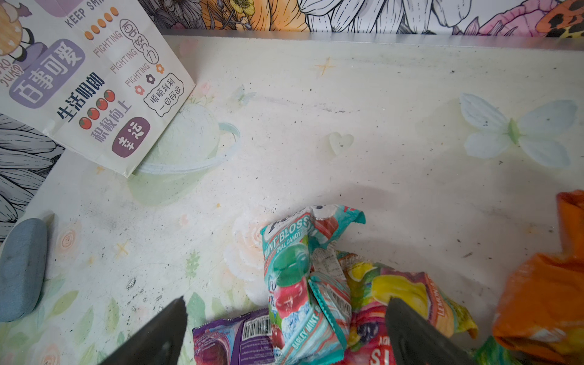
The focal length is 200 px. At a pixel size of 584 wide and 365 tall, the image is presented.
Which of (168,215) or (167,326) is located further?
(168,215)

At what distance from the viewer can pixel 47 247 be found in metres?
0.377

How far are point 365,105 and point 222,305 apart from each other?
0.316 meters

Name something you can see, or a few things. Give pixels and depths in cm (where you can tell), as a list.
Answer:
- teal packet [293, 268]: 17.2 cm
- orange packet [544, 284]

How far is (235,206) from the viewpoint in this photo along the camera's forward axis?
29.5 centimetres

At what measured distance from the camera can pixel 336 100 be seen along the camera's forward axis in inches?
12.03

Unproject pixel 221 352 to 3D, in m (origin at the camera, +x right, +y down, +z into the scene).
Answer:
(-0.065, 0.150, 0.205)

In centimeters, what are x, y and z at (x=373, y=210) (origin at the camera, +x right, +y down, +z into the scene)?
(10.3, 1.9, 24.3)

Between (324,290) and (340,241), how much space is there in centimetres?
9.4

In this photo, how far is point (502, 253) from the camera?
0.198m

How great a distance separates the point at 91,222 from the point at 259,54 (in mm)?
420

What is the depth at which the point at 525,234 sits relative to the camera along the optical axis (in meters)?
0.198

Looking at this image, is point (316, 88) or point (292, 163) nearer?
point (292, 163)

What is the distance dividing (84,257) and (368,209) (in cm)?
45.9

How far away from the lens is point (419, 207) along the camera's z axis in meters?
0.230

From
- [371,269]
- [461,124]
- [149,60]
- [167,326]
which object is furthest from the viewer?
[149,60]

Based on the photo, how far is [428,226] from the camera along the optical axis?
222 mm

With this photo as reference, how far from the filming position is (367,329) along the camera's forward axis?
0.516ft
